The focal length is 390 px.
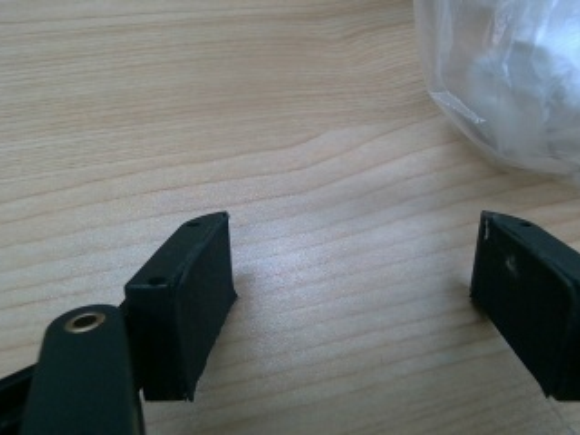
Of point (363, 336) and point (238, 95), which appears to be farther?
point (238, 95)

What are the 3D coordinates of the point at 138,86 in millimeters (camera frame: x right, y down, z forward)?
(-56, -49, 149)

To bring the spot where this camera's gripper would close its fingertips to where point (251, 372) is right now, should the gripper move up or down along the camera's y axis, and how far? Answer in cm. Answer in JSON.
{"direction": "down", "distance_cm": 3.0}

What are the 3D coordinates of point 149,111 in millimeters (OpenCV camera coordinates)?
(-50, -38, 142)

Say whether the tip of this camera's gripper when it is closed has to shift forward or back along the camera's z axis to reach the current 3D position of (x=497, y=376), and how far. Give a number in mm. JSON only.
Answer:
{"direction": "back", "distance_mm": 20}

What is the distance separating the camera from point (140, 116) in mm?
141

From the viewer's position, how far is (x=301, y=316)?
103 mm

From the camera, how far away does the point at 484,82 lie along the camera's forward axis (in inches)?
4.08

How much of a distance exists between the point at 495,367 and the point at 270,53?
0.433 ft

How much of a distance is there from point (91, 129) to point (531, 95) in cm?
13.7

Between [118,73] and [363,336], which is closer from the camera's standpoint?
[363,336]

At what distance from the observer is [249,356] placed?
9.9cm

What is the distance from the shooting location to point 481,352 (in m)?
0.096

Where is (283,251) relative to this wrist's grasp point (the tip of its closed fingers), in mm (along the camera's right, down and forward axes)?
(-18, 2, 0)

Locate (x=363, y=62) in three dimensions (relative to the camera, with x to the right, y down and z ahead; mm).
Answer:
(28, -60, 150)

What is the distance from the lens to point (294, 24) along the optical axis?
6.43 inches

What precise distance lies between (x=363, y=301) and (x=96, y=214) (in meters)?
0.083

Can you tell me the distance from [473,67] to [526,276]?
0.202 feet

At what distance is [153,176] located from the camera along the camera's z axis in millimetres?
128

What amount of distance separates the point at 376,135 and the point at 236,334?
0.078 meters

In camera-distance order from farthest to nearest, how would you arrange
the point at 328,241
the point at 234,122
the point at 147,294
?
the point at 234,122
the point at 328,241
the point at 147,294

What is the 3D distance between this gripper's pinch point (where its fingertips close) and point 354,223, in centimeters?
0.7

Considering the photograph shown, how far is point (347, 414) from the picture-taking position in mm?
91

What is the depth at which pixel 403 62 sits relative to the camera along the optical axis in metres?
0.149

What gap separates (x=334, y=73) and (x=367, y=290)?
0.281ft

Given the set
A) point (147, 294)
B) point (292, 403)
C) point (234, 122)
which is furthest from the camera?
point (234, 122)

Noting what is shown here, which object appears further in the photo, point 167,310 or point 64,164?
point 64,164
